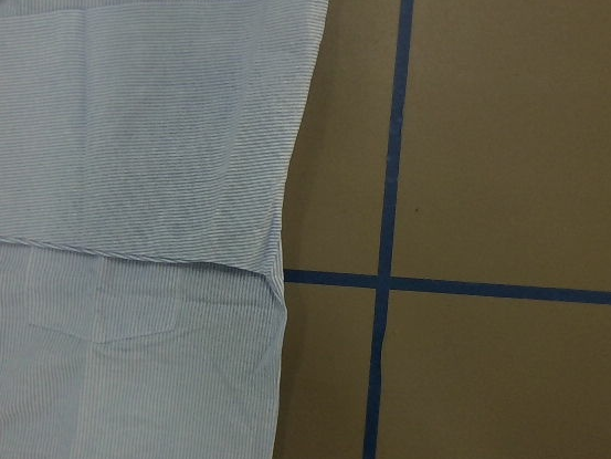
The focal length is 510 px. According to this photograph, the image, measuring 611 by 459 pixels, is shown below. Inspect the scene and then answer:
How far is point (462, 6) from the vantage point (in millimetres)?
391

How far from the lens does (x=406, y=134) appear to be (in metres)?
0.388

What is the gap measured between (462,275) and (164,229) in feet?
0.742

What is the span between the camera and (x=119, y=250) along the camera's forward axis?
38.1 cm

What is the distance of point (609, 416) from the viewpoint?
0.379m

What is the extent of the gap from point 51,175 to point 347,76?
9.24 inches

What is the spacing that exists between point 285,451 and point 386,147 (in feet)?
0.789

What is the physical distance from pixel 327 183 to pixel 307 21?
0.119 meters

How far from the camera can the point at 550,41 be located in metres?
0.390

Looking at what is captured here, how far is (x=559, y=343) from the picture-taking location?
0.381 meters

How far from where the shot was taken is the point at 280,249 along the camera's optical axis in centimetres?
37.6

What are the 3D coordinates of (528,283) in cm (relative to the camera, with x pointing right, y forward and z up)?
(16.9, 38.3, -4.1)

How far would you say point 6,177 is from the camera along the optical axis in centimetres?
38.8

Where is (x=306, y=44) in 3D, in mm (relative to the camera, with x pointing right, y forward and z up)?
(1, 377, 136)

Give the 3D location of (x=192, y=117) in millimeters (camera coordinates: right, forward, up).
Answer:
(-85, 389, 84)

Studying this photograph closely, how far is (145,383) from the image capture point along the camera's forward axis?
38.1 centimetres

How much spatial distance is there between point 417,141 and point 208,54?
171 millimetres

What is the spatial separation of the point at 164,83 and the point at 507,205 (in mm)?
276
